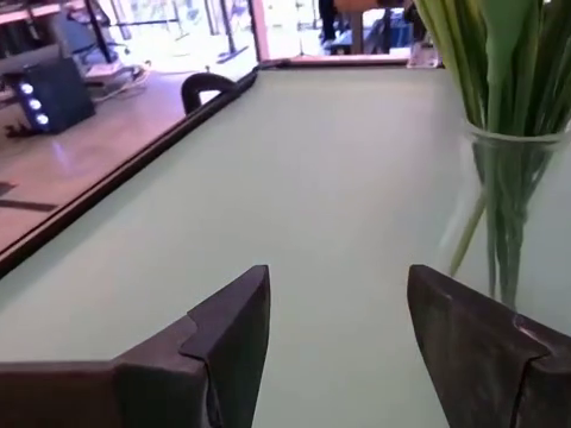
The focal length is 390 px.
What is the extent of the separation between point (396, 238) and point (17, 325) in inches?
11.95

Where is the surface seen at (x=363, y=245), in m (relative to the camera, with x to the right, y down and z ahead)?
(0.065, 0.026, 0.319)

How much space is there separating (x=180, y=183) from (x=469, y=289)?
0.401m

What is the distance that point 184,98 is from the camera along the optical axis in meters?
0.700

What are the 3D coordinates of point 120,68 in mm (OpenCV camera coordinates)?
(-1680, -1490, 4016)

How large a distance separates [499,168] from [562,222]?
0.207m

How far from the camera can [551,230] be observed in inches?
11.98

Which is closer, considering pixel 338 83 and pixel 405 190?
pixel 405 190

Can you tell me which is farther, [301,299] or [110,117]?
[110,117]

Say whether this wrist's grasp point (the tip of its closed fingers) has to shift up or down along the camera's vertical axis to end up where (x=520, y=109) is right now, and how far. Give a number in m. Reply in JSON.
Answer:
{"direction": "up", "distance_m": 0.059}

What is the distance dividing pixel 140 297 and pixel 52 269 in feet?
0.342

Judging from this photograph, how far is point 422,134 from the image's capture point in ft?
1.555

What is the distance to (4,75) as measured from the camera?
2.949 meters

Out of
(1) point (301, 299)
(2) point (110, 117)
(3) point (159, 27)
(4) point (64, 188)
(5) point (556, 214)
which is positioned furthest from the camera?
(3) point (159, 27)

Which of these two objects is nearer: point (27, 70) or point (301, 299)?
point (301, 299)

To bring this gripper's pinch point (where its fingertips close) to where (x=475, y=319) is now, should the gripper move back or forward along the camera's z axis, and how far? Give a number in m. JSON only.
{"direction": "back", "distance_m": 0.038}

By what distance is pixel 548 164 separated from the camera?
15.7 cm

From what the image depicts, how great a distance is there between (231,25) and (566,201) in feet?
15.369

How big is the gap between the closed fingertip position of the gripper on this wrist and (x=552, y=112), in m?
0.107

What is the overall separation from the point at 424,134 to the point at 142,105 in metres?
3.499

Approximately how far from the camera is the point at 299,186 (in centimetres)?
41.1

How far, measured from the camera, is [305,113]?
22.97 inches

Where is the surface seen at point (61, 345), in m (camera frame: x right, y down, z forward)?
(-0.156, 0.092, 0.274)

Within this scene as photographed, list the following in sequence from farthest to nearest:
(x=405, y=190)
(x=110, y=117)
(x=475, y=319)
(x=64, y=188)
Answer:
(x=110, y=117) → (x=64, y=188) → (x=405, y=190) → (x=475, y=319)

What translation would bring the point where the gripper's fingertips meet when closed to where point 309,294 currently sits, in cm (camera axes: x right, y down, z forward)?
(0.3, 3.9, 17.4)

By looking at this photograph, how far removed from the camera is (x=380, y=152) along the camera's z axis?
0.450 meters

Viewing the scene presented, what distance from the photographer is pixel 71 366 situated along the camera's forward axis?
3.7cm
